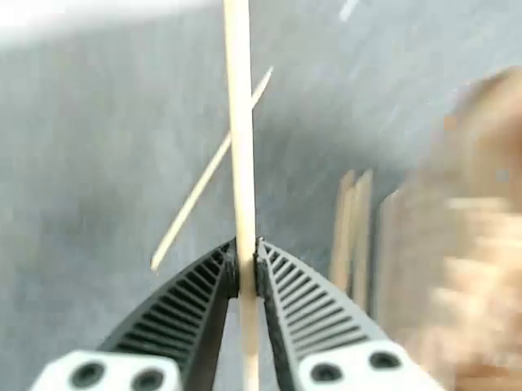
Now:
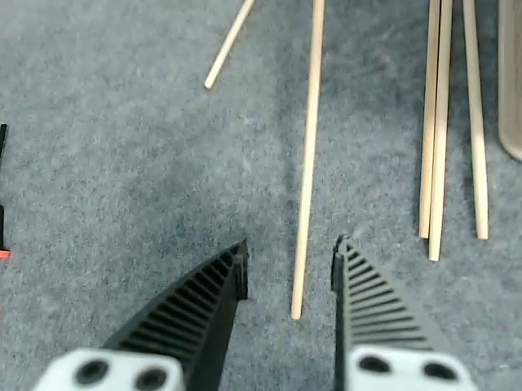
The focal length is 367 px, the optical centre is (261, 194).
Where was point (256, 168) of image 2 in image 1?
hidden
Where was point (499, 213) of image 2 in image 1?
out of view
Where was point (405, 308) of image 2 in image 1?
on the gripper
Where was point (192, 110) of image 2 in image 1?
[135, 283]
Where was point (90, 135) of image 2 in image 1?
[24, 285]
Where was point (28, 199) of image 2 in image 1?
out of view
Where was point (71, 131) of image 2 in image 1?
[1, 275]
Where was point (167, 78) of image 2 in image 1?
[113, 244]
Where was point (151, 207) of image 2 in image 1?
hidden
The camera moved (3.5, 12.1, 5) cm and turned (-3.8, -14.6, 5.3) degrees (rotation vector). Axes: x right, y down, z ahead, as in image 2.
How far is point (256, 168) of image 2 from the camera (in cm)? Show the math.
Match in image 1: hidden, so can't triangulate
Depth by eye ~ 24.0 cm
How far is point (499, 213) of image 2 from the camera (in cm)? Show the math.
Match in image 1: out of view, so can't triangulate
Depth by eye ~ 17.9 cm
